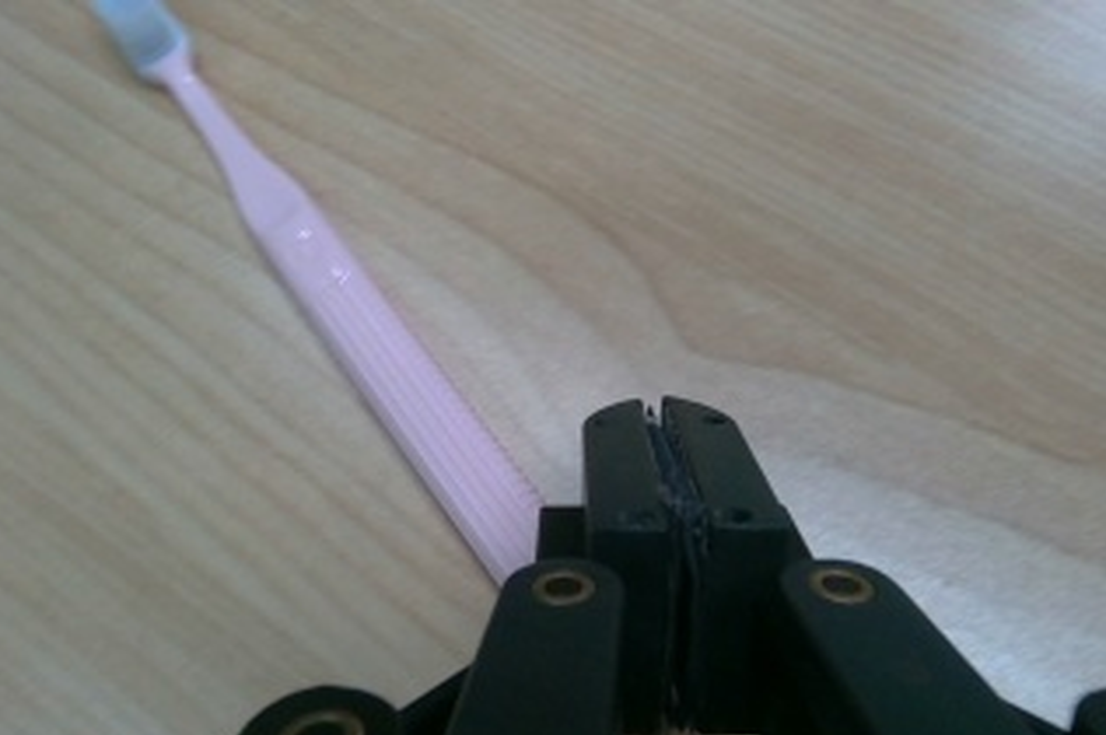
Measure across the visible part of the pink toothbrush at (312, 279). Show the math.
Real size ≈ 1.3 cm
Edge pixels: (291, 295), (348, 254)
Apparent size = √((348 - 291)² + (295 - 254)²) = 70 px
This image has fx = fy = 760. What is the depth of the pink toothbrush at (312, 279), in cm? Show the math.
Distance = focal length · real size / apparent size = 760 · 1.3 / 70 = 14.1 cm
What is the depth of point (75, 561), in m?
0.12
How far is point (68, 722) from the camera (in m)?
0.11
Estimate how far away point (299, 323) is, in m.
0.14
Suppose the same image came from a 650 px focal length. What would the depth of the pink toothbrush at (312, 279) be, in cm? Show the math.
Distance = focal length · real size / apparent size = 650 · 1.3 / 70 = 12.1 cm
